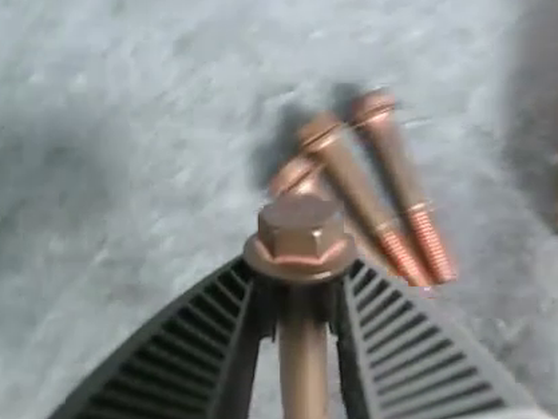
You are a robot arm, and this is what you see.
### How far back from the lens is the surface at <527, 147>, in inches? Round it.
It's 10 inches away.

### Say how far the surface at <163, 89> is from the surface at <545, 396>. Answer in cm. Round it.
Approximately 18 centimeters.

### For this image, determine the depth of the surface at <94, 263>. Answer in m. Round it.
Looks like 0.20 meters.

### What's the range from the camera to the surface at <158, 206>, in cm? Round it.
The depth is 20 centimeters.

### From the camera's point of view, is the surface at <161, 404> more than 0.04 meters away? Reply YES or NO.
YES

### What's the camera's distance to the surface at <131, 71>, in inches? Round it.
About 9 inches.

